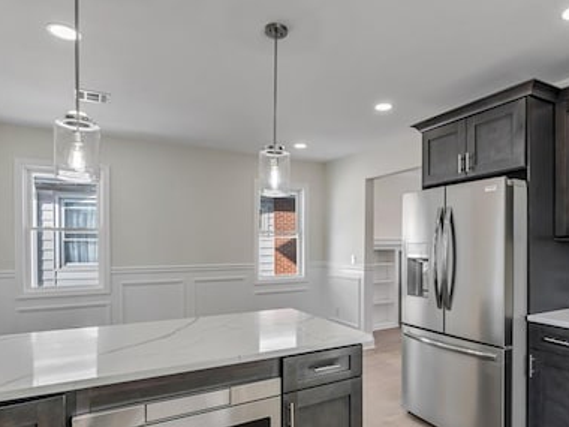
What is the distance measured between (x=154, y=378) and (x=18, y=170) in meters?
4.11

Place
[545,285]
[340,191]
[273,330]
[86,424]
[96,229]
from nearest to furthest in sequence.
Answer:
[86,424], [273,330], [545,285], [96,229], [340,191]

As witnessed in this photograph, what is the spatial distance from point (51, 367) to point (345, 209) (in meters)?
4.75

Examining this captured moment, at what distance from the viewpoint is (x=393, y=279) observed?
6.96 meters

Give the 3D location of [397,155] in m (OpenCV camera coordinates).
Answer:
(1.40, -0.69, 5.00)

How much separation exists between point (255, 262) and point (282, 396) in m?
4.06

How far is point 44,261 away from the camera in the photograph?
495 centimetres

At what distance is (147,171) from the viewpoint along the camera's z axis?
212 inches

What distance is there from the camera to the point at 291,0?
2.28 m

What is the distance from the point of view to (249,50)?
2.84m

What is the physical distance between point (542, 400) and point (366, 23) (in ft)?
8.56

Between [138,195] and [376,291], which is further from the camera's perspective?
[376,291]

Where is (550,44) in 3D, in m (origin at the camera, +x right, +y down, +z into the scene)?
(1.68, -1.05, 2.55)

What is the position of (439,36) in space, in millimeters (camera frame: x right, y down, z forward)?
(955, -1062, 2546)

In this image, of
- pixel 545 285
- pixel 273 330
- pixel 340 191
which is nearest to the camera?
pixel 273 330

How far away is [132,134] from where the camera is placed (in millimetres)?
5080

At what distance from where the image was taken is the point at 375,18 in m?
2.39

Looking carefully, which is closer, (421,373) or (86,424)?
(86,424)

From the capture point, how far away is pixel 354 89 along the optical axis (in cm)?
345

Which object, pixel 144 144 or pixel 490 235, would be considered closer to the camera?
pixel 490 235

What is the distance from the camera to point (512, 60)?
280cm

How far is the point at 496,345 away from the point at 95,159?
2566mm

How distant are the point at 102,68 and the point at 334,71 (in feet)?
5.47
